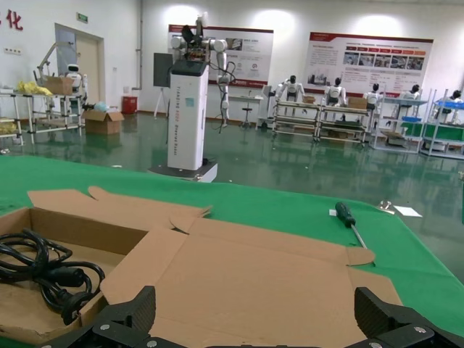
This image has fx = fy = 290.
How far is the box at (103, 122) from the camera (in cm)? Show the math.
True span ≈ 60.5 cm
Endpoints: (86, 121), (120, 123)
Span in pixels = sqrt((120 - 86)^2 + (123 - 121)^2) = 34 px
Depth = focal length * true span / span in pixels = 290 * 60.5 / 34 = 516.0 cm
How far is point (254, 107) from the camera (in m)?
6.566
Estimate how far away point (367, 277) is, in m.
0.424
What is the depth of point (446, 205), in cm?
314.6
